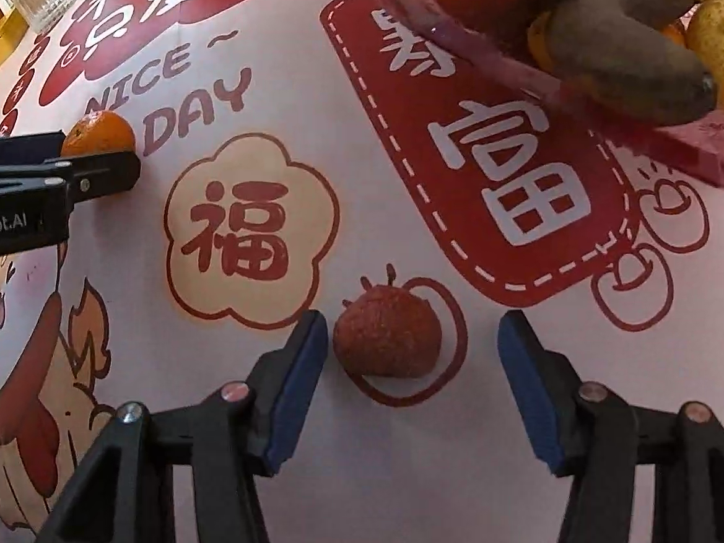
Is the small rough red lychee seen at (388, 338) narrow enough to grasp if the fingers open to 0.01 m? Write 1 for yes and 0 for no.
0
If the robot picked up the dark banana seen at (627, 58), would it need to carry it left or right to reach the small rough red lychee seen at (388, 338)?
Left.
To reach the small rough red lychee seen at (388, 338) in this image, which way should the dark banana seen at (627, 58) go vertically?
Down.
